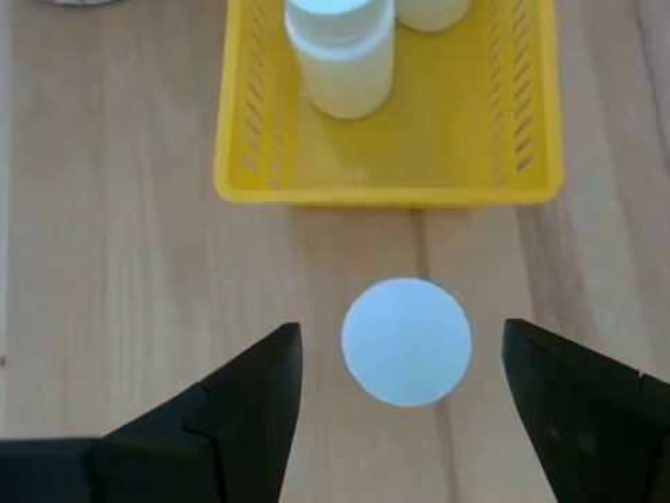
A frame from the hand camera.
From the camera, how far is pixel (218, 45)?
=> 22.8 cm.
Please determine whether pixel (371, 80) is closer to the camera than pixel (229, 74). Write 1 for yes and 0 for no.
=> 0
What's the z-distance of pixel (554, 144) from the camera?
=> 14.3 cm.
